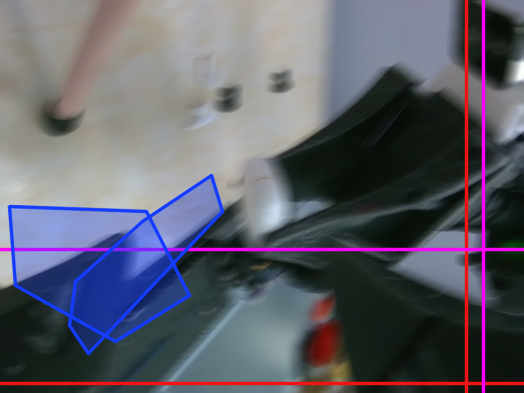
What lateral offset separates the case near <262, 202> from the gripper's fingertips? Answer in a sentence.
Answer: My estimate is 0.8 inches right.
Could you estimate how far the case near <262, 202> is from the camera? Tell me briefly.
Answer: Approximately 7.1 inches.
